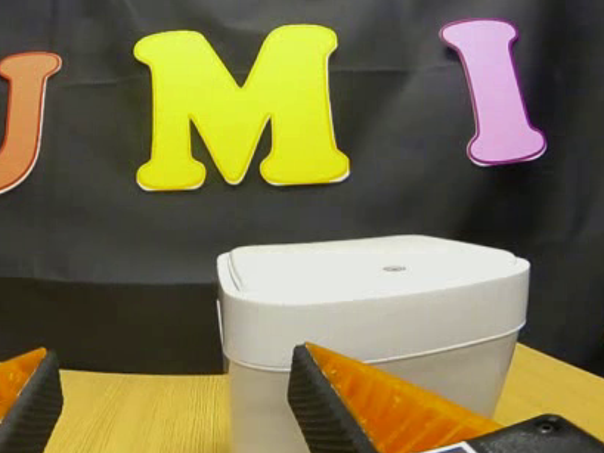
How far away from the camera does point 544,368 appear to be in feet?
1.938

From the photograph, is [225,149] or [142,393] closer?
[142,393]

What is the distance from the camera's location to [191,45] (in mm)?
669

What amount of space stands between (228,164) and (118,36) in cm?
30.0

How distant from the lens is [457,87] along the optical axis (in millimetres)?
737

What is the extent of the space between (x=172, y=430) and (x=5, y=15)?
782 mm

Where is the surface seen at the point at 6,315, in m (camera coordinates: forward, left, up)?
(0.609, 0.435, -0.172)

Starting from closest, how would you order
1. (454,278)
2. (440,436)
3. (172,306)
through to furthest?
(440,436) < (454,278) < (172,306)

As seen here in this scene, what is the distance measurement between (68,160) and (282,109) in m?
0.341

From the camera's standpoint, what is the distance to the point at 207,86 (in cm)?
67.7

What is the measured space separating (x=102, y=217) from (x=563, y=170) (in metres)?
0.807

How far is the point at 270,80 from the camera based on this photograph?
2.281ft

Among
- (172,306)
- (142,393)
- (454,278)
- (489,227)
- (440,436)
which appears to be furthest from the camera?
(489,227)

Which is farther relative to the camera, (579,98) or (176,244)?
(579,98)

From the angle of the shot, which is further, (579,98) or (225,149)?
(579,98)

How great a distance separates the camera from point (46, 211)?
62.6cm

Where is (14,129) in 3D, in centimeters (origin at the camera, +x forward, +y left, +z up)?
(62.1, 44.6, 16.6)

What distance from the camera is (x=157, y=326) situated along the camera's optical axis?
2.148 feet

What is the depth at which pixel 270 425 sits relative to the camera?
0.757ft

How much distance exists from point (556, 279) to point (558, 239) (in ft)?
0.268

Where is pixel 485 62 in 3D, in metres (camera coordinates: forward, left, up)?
(0.736, -0.335, 0.300)

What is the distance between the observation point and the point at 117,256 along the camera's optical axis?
2.122 ft

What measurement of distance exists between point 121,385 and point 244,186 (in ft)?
1.225
